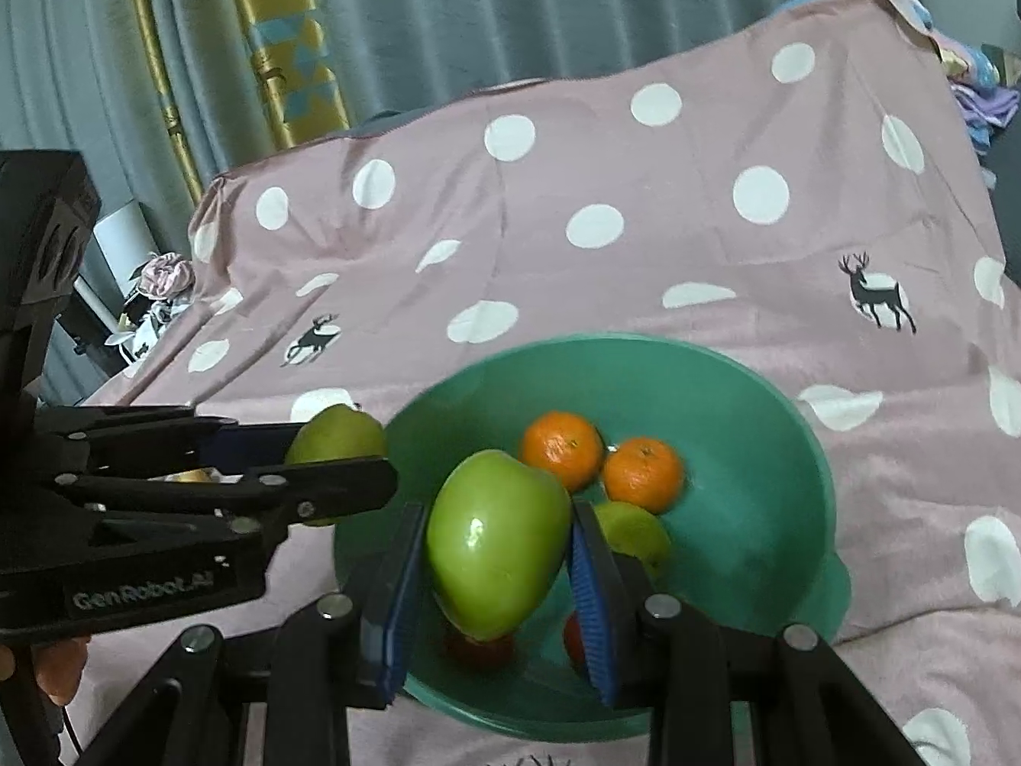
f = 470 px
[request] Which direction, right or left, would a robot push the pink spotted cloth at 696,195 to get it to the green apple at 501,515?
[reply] Left
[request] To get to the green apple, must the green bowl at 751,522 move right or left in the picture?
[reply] Left
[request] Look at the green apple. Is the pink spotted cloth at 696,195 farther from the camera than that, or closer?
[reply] Farther
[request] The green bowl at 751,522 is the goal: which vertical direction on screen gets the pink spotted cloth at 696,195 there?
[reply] Down
